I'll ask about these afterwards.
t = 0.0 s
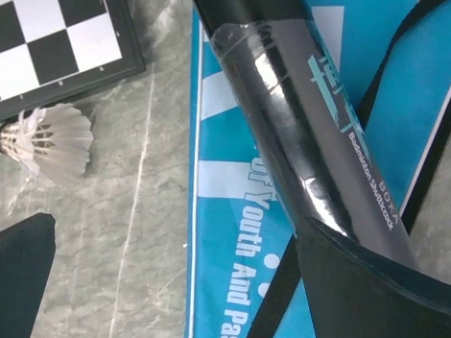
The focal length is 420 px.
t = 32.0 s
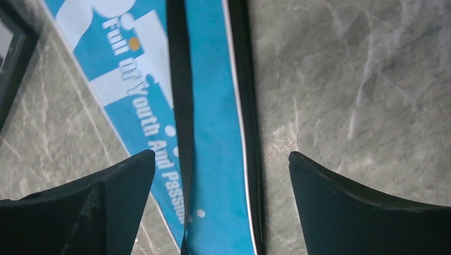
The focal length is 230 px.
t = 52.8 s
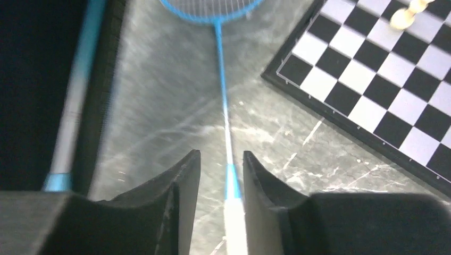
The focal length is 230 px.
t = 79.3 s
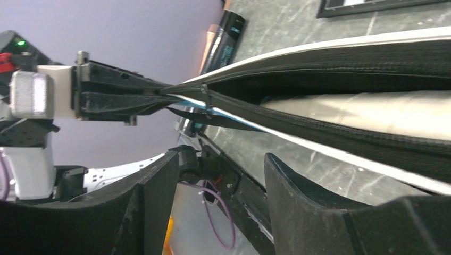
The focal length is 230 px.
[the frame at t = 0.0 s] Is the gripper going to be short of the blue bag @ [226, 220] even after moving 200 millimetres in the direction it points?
No
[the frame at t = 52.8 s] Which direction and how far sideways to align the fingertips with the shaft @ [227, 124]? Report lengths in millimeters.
right: 2
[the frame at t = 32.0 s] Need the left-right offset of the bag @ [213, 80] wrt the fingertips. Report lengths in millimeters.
left: 9
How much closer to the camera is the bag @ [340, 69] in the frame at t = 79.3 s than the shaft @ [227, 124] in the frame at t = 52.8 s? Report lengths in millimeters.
224
